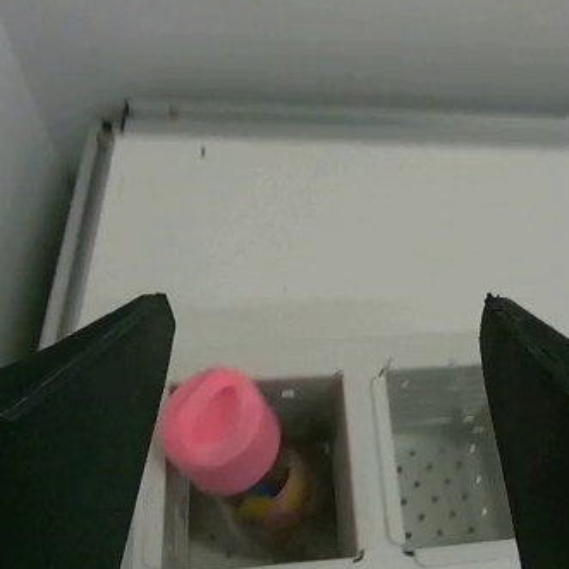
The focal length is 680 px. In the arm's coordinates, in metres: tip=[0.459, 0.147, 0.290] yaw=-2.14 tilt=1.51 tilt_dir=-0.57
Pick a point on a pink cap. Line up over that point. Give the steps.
Pink cap: pixel (219, 427)
Spot straight below the gripper: (313, 563)
Offset right in the picture: about -0.037 m
Offset up in the picture: about 0.019 m
Picture right, in the arm's axes = (cos(yaw), sin(yaw)) = (cos(-2.14), sin(-2.14)) = (-0.539, -0.842)
Picture up, in the arm's axes = (-sin(yaw), cos(yaw)) = (0.842, -0.539)
Move = offset right * picture right + offset up * picture up = -0.037 * (-0.539, -0.842) + 0.019 * (0.842, -0.539) = (0.036, 0.021) m
Target = tip + move = (0.459, 0.147) + (0.036, 0.021) = (0.495, 0.168) m
Length of the move = sqrt(0.036^2 + 0.021^2) = 0.042 m
Lined up already (within 0.02 m)? 0.042 >= 0.02, so no
